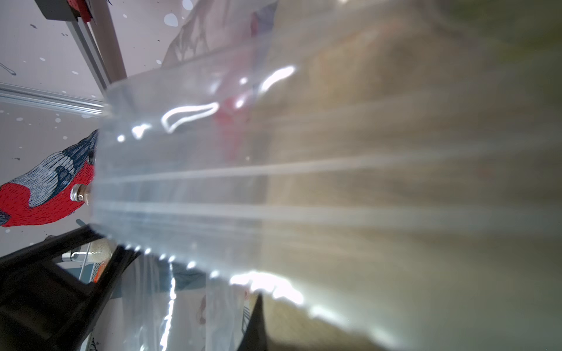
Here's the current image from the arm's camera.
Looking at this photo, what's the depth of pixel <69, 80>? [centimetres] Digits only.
59.3
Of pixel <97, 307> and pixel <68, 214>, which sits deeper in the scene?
pixel <68, 214>
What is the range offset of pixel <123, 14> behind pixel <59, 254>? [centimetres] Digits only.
34.5
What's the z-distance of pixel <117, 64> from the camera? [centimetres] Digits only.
56.1
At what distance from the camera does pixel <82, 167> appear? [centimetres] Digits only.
61.8
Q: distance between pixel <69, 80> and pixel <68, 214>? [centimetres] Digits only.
37.3
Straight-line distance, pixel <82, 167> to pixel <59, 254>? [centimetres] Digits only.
70.3
